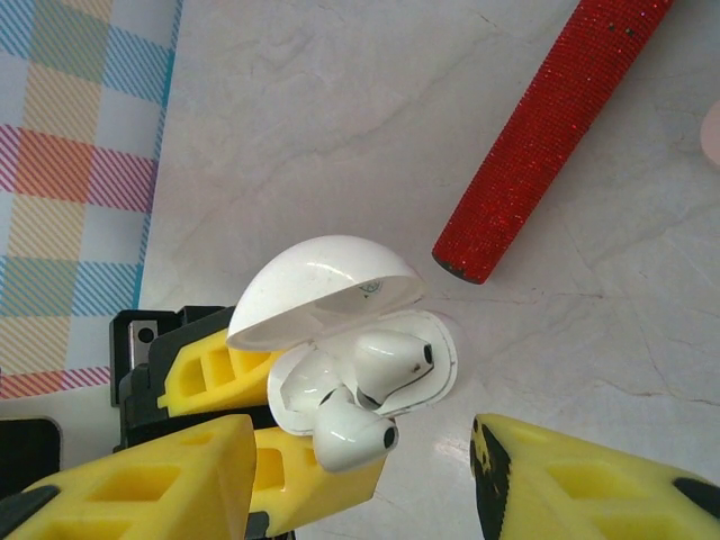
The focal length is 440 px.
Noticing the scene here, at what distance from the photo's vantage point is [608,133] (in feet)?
0.80

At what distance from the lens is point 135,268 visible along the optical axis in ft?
2.38

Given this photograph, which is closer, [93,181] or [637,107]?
[637,107]

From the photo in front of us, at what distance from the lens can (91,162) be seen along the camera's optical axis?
649 mm

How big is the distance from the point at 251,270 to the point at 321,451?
0.40 metres

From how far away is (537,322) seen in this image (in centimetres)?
26.4

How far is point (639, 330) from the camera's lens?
22.8 cm

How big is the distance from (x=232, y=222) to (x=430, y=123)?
27.3 centimetres

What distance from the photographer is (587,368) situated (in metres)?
0.24

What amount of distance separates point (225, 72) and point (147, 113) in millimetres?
225

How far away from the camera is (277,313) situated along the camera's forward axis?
8.9 cm

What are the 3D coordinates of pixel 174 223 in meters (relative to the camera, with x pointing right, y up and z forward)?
(-0.249, 0.067, 0.611)

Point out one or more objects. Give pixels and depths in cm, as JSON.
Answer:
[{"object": "red glittery microphone", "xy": [540, 146], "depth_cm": 23.4}]

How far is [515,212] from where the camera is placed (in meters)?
0.25

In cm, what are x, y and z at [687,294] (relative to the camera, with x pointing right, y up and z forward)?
(16.3, -1.1, 21.5)

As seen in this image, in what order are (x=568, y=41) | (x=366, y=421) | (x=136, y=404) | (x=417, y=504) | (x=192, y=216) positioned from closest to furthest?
(x=366, y=421) → (x=136, y=404) → (x=568, y=41) → (x=417, y=504) → (x=192, y=216)

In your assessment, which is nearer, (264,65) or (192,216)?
(264,65)

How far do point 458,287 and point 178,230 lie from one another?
437 mm
